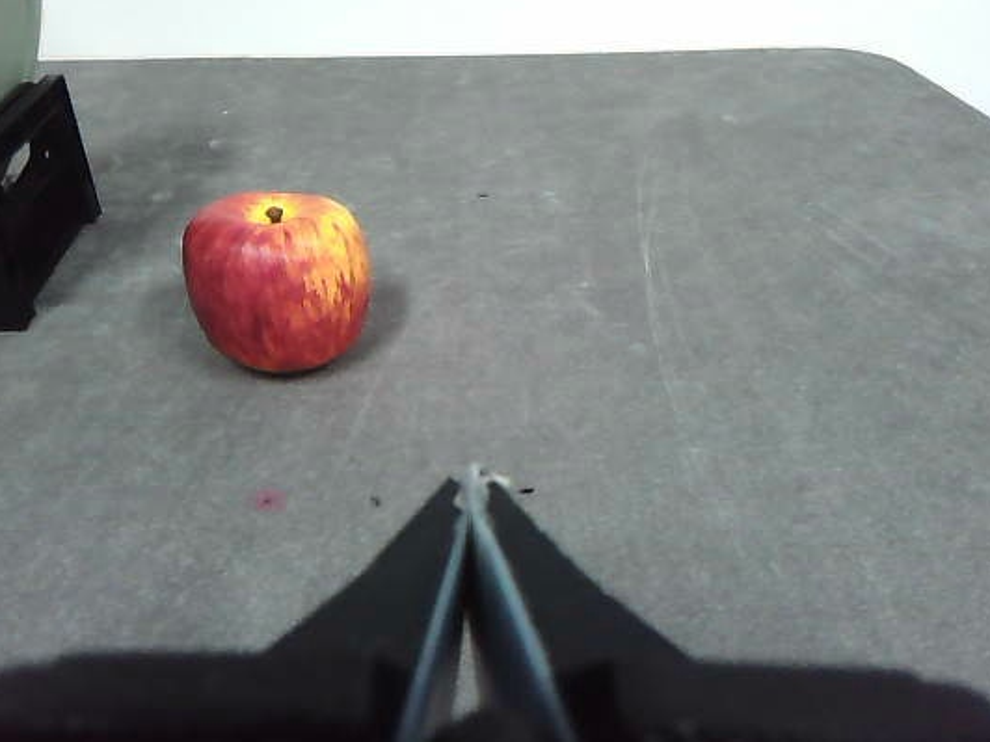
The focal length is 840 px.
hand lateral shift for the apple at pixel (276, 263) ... 7.5 cm left
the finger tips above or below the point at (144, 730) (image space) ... above
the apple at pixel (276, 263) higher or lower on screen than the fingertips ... higher
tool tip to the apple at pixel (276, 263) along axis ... 18.5 cm
